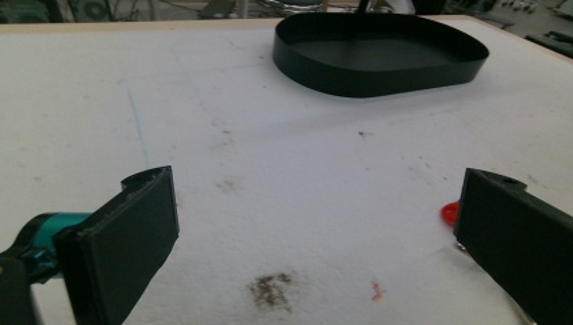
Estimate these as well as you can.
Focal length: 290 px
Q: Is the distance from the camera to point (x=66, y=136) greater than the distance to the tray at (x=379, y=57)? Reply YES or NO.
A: NO
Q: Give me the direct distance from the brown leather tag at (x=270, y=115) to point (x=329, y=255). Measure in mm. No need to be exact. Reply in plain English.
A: No brown leather tag in view, so I can't say.
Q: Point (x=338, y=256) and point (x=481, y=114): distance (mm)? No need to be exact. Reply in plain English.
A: Best guess: 256 millimetres.
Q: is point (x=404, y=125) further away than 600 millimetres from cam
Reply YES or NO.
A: NO
